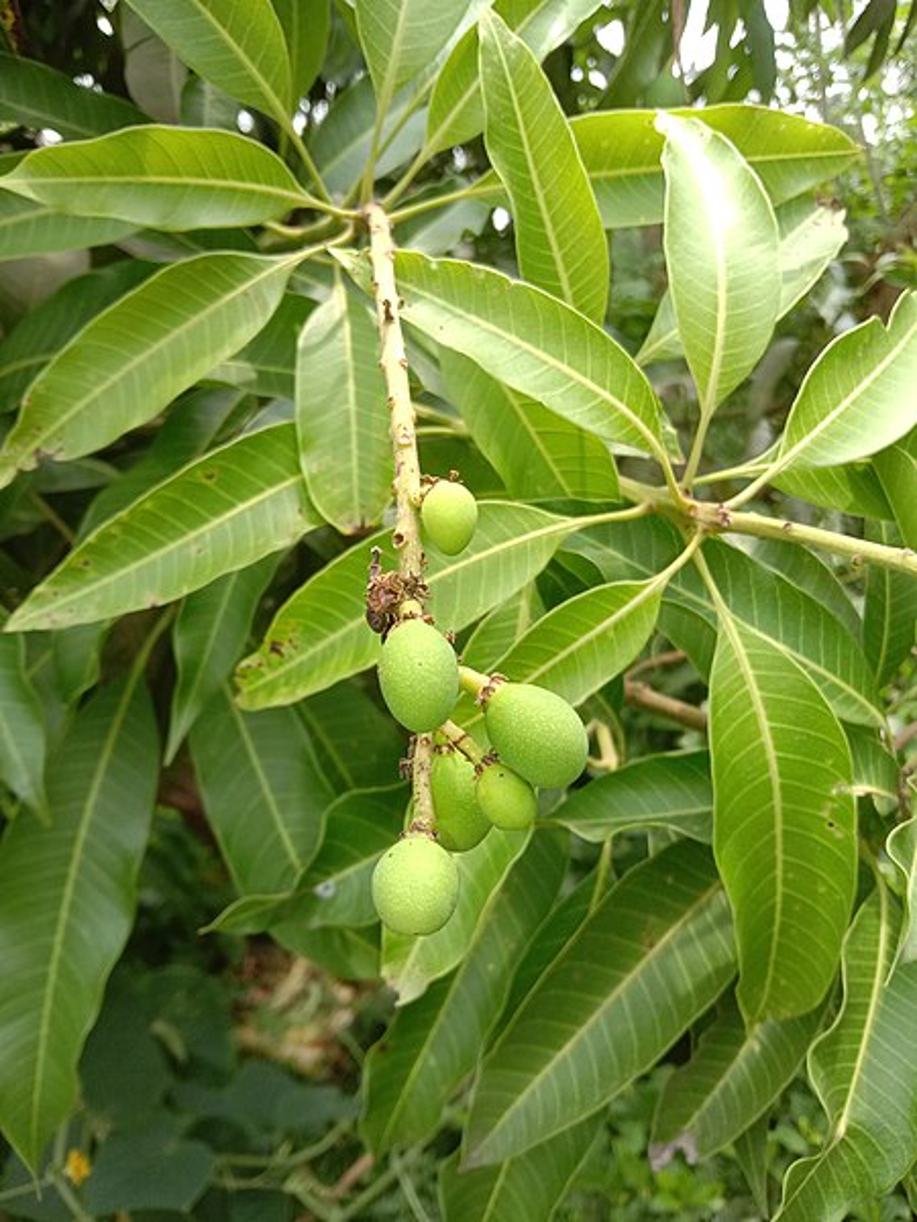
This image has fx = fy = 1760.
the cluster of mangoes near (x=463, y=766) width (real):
7 centimetres
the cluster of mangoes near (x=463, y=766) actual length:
14 centimetres
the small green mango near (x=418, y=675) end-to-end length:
4 centimetres
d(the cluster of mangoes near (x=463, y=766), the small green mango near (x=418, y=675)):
6 centimetres
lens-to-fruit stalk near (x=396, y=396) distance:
67 centimetres
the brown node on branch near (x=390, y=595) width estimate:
2 centimetres
